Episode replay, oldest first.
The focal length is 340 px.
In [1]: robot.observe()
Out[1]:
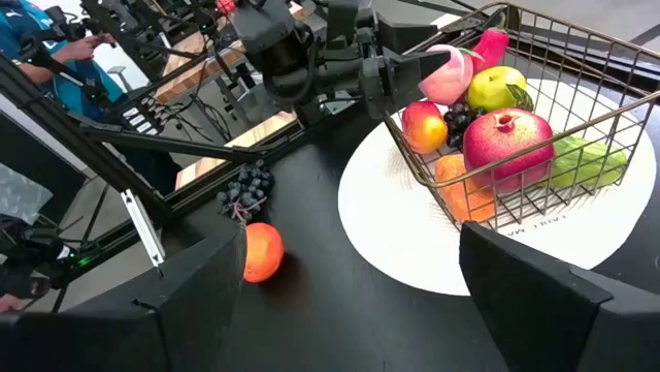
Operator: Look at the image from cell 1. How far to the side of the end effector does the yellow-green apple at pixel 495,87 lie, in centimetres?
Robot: right by 20.0
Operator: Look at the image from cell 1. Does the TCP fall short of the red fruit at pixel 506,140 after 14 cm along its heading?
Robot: yes
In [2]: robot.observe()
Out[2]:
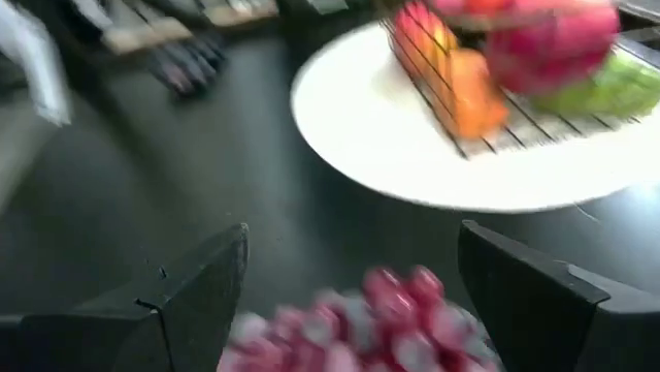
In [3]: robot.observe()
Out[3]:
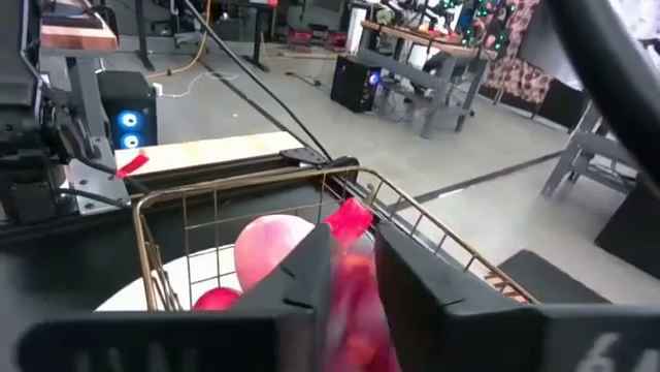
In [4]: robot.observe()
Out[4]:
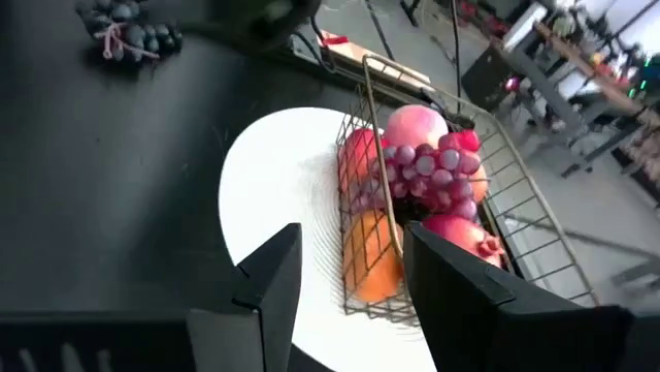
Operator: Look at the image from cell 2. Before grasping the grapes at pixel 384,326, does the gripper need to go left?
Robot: no
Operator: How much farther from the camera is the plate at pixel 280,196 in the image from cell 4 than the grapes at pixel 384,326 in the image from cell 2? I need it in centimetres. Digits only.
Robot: 20.5
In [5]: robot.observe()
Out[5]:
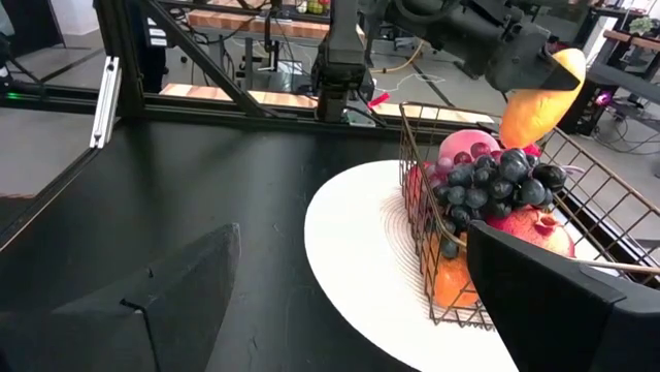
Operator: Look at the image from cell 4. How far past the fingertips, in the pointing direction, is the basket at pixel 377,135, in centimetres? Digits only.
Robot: 19.5
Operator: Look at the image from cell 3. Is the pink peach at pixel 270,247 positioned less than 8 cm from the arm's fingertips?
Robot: no
